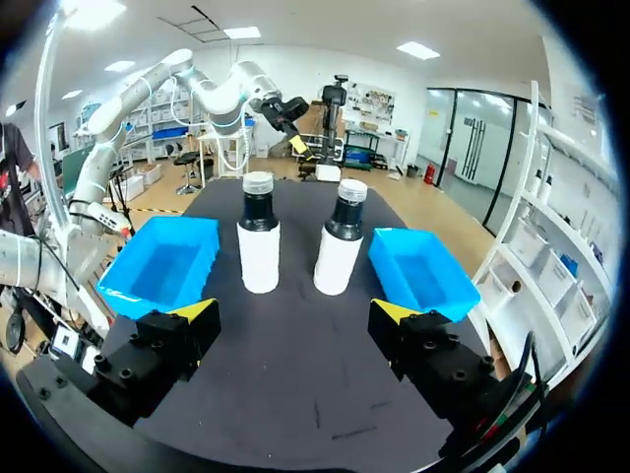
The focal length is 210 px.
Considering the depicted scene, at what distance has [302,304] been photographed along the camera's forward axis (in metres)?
0.34

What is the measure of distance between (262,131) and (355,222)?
427.2 centimetres

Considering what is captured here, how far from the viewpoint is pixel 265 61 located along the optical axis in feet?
10.38

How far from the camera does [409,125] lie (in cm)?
406.0

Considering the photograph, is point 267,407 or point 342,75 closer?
point 267,407

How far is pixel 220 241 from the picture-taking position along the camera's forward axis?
44.7 cm

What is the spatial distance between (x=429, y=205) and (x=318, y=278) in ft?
10.55

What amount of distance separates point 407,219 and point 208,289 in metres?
2.55

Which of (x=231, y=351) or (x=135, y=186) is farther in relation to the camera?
(x=135, y=186)

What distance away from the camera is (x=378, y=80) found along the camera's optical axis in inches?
137.04

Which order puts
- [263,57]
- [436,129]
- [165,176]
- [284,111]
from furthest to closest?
1. [436,129]
2. [263,57]
3. [165,176]
4. [284,111]

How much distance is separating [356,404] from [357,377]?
42 mm

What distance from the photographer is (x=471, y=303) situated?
261 millimetres

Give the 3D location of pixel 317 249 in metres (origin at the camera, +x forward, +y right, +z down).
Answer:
(0.467, 0.031, 0.043)

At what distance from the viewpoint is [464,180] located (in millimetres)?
3062

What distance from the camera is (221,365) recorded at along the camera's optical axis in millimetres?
225

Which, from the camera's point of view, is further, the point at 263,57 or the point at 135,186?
the point at 263,57

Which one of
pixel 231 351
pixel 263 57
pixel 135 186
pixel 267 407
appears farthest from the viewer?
pixel 263 57

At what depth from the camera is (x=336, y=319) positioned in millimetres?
316

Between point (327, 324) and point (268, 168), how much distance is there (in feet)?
10.97

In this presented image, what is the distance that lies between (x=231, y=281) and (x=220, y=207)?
11.61 inches

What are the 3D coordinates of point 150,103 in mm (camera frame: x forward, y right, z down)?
(2940, -3321, -2744)

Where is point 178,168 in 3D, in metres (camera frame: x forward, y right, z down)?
(3.085, -2.205, -1.107)
